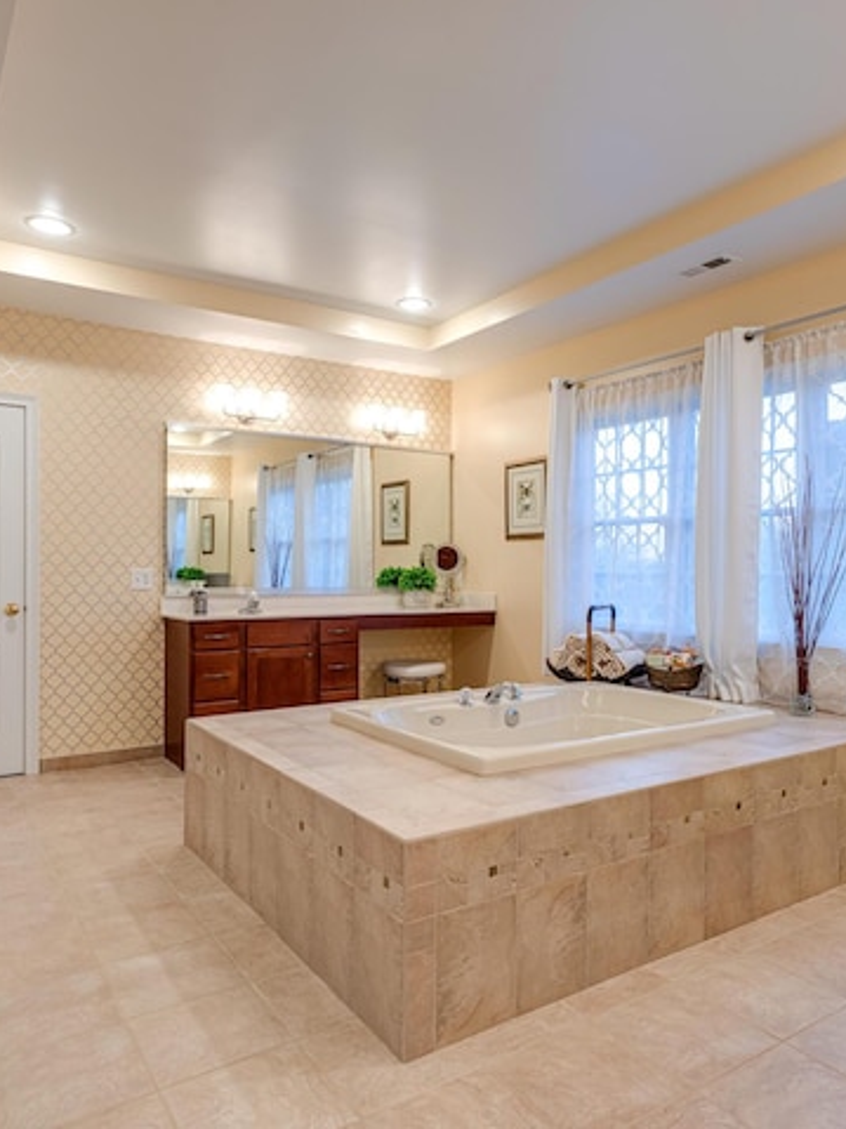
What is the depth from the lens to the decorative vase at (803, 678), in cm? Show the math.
Opposite edges: (803, 649), (803, 716)
Actual span across the line of sight ≈ 29.0 cm
Apparent span = 716 − 649 = 67 px
Focal length ≈ 800 px
Depth = focal length × actual span / apparent span = 800 × 29.0 / 67 = 346.3 cm
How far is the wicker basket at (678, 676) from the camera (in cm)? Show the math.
Opposite edges: (646, 675), (702, 673)
Actual span across the line of sight ≈ 27.4 cm
Apparent span = √((702 − 646)² + (675 − 673)²) = 56 px
Depth = focal length × actual span / apparent span = 800 × 27.4 / 56 = 391.4 cm
